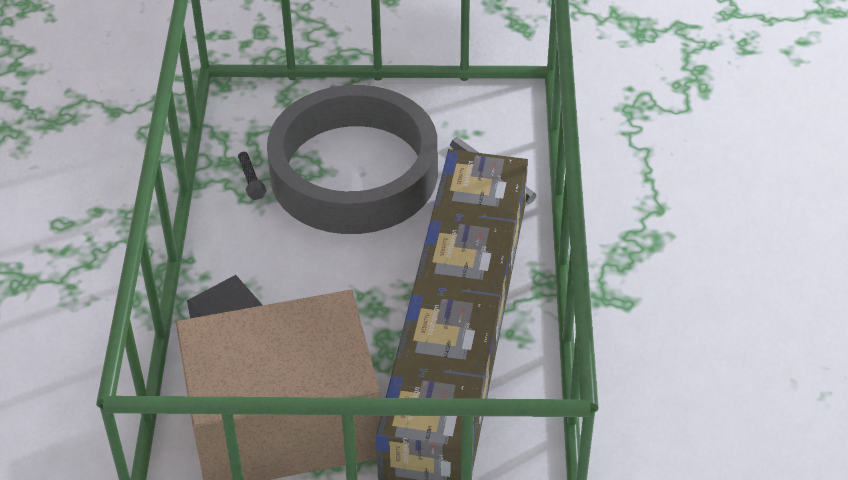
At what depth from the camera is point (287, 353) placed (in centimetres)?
72.9

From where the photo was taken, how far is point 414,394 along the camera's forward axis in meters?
0.733

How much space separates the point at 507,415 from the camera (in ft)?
2.173

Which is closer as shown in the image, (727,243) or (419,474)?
(419,474)

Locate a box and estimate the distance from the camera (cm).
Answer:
(280,365), 72.4 cm

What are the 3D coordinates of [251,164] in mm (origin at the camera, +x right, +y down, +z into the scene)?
(-96, -42, 881)

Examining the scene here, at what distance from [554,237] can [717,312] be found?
9.4 centimetres

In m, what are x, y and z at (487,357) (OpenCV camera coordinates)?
(0.030, 0.056, 0.748)

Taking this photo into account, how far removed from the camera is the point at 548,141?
892 millimetres

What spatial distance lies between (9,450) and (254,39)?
1.042ft

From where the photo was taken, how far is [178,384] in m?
0.784

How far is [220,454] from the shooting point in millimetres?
721

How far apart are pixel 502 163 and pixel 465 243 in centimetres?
6.1

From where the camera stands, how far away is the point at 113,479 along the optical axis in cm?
74.6

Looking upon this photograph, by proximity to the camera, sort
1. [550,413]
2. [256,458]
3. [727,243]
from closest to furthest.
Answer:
[550,413]
[256,458]
[727,243]

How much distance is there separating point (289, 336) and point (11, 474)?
0.489 ft

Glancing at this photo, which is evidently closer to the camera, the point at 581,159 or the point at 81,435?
the point at 81,435

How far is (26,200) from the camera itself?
871 mm
